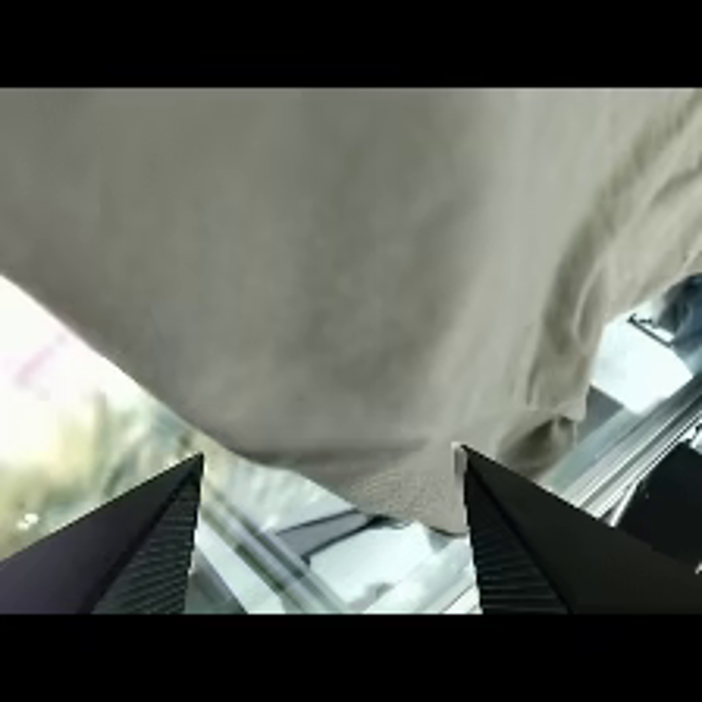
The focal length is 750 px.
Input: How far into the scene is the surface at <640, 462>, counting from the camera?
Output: Its depth is about 61.4cm.
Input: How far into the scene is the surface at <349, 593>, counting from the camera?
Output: Its depth is about 34.0cm.
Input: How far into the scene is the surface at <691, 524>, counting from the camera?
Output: Its depth is about 61.5cm.
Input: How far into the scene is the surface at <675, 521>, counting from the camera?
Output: Its depth is about 62.3cm.
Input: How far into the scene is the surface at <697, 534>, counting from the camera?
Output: Its depth is about 61.0cm.
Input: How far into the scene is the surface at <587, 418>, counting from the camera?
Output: Its depth is about 47.2cm.
